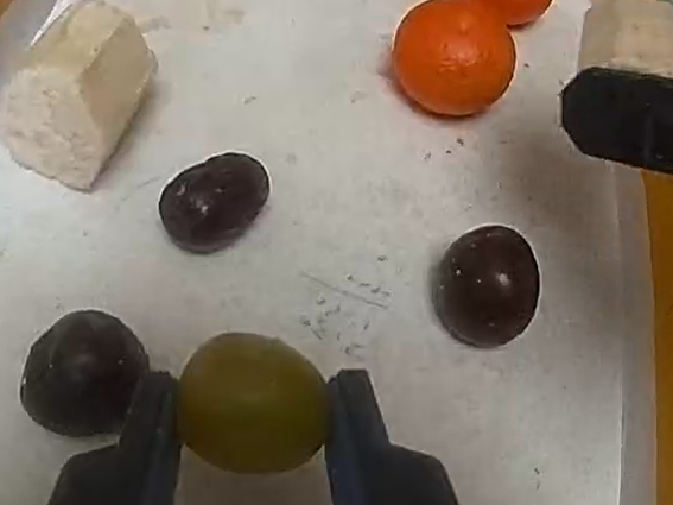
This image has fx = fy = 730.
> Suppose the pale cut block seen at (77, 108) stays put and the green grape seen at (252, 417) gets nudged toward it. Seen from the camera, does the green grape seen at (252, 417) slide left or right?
Left
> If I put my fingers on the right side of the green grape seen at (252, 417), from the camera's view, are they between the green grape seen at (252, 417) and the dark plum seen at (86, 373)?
No
